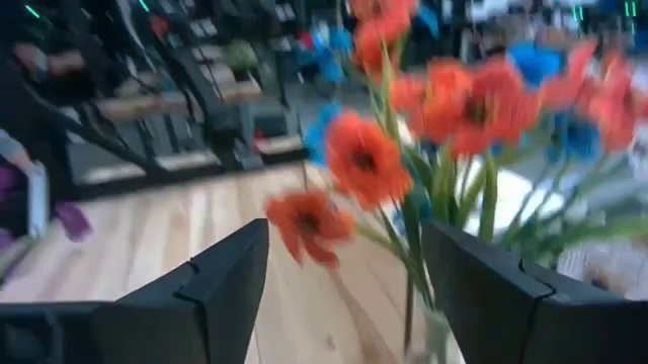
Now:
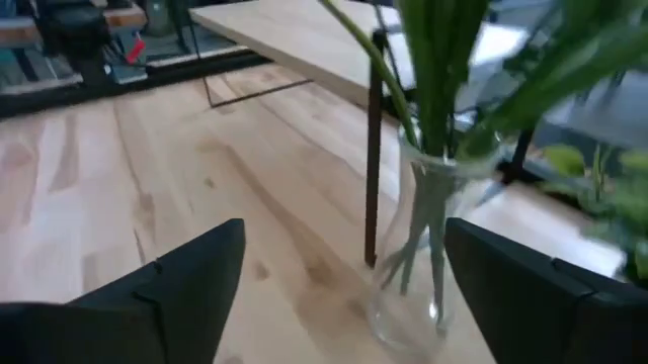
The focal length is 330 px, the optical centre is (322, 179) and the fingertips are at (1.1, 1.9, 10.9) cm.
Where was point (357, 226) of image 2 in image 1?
[403, 321]
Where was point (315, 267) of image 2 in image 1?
[368, 349]
